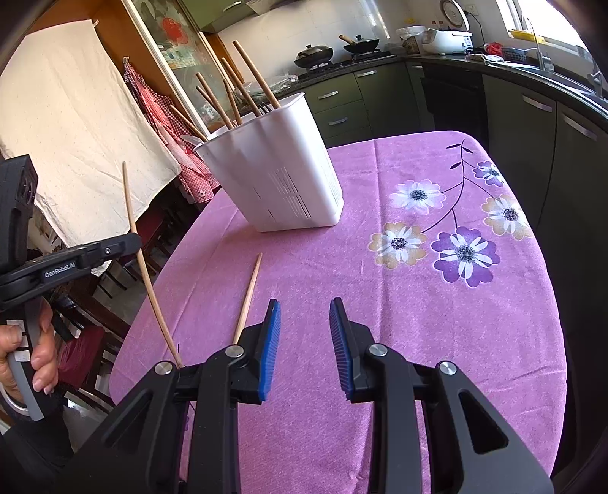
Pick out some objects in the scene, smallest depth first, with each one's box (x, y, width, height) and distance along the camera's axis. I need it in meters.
1. green kitchen cabinet: [406, 62, 29, 70]; 1.048 m
2. red checkered apron: [124, 62, 95, 141]; 1.152 m
3. black wok: [294, 45, 39, 23]; 1.280 m
4. green kitchen cabinet: [354, 63, 65, 75]; 1.326 m
5. green kitchen cabinet: [304, 73, 57, 41]; 1.388 m
6. black gas stove: [299, 49, 94, 32]; 1.396 m
7. green kitchen cabinet: [313, 100, 56, 45]; 1.542 m

